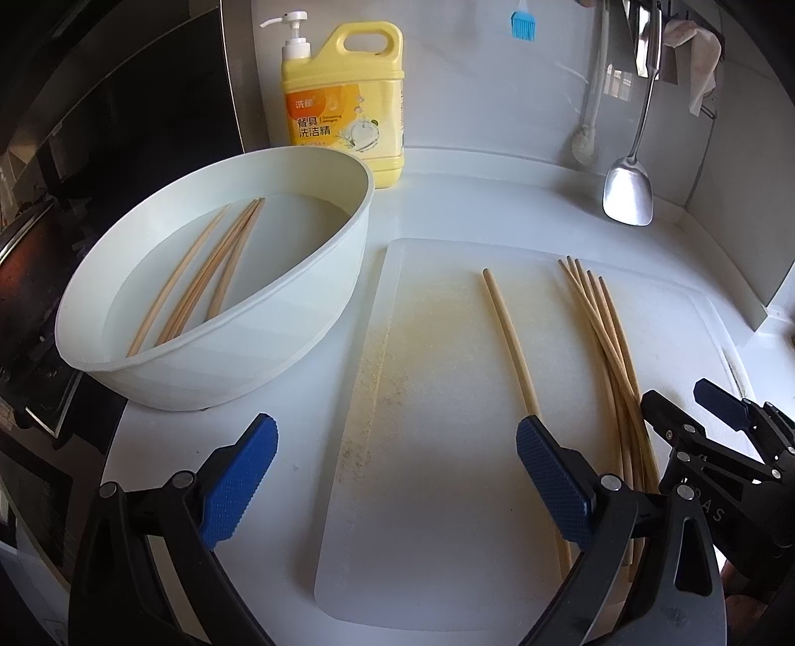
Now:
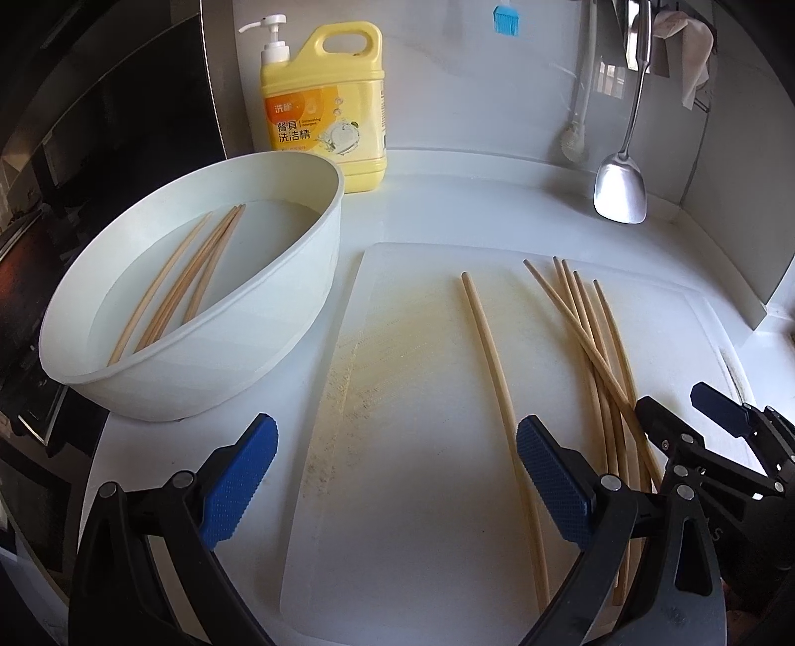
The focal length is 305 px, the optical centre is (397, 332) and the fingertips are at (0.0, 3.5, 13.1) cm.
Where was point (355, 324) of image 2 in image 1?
[383, 315]
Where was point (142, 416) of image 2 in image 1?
[164, 405]
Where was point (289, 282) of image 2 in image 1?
[328, 273]
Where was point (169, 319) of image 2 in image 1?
[193, 308]
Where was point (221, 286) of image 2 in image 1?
[246, 278]
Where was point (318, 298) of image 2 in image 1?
[346, 291]
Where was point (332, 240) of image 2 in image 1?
[362, 235]
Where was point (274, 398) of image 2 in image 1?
[305, 384]
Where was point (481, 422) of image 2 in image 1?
[506, 411]
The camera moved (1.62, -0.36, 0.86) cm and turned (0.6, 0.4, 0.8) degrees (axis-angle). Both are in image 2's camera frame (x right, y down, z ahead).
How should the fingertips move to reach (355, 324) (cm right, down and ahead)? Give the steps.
In image 1: (383, 315)
Lens distortion: small
Without the rotation = (383, 315) rotated by (-0.6, -0.4, -0.8) degrees = (381, 318)
Parallax in x = 381 - 355 = 26 px
Pixels from centre = 381 - 397 = -16 px
Depth = (focal length * move right - pixels from centre * move ahead) / parallax = (305 * 1.62 - (-16) * 0.86) / 26 = (494.1 - (-13.76)) / 26 = 507.86 / 26 = 19.5 cm
Right of the camera = (x - centre x) * depth / focal length = (355 - 397) * 19.5 / 305 = -2.7 cm
Down from the camera = (y - centre y) * depth / focal length = (324 - 332) * 19.5 / 305 = -0.5 cm
From the fingertips = (right, down, depth) - fingertips = (-2.7, -0.5, 19.5) - (0.0, 3.5, 13.1) = (-2.7, -4.0, 6.4) cm
Between the fingers? no
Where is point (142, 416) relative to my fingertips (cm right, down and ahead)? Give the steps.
In image 1: (164, 405)
Lens distortion: too large to triangulate
Depth by eye ≈ 12.8 cm
Right of the camera ≈ -15.1 cm
Down from the camera ≈ 4.9 cm
From the fingertips = (right, down, depth) - fingertips = (-15.1, 4.9, 12.8) - (0.0, 3.5, 13.1) = (-15.1, 1.4, -0.3) cm
Between the fingers? no
